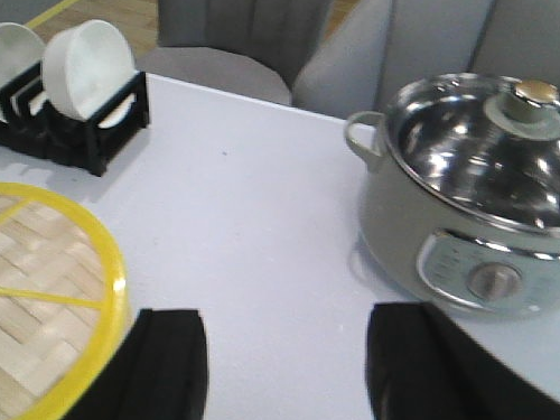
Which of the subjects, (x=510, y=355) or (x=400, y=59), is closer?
(x=510, y=355)

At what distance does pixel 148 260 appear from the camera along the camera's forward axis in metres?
0.560

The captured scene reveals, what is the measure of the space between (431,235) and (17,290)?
1.044ft

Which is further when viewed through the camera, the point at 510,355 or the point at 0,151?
the point at 0,151

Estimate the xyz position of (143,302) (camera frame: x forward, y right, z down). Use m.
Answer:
(0.523, -0.128, 0.088)

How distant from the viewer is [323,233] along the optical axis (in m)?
0.607

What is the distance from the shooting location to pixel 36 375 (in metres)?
0.315

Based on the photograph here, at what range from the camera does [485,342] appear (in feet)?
1.719

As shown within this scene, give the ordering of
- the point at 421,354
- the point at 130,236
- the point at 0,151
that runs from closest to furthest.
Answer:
the point at 421,354, the point at 130,236, the point at 0,151

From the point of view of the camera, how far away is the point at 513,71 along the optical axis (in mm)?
806

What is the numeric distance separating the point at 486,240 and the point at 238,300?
9.16 inches

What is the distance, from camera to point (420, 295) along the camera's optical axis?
519 mm

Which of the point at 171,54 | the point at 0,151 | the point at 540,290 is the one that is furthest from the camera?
the point at 171,54

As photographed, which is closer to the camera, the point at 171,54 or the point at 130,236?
the point at 130,236

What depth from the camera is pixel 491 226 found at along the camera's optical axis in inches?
17.43

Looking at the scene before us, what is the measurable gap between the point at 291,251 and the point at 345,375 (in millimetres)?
147

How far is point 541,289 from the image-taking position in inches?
18.44

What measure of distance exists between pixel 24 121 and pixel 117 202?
0.158 m

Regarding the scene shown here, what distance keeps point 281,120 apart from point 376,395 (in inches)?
26.47

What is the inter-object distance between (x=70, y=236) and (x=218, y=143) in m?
0.344

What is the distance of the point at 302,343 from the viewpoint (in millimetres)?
507

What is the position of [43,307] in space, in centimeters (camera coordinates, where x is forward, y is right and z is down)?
(33.7, -14.4, 5.9)

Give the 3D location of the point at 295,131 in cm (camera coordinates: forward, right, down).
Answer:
(73.5, 2.0, -10.5)
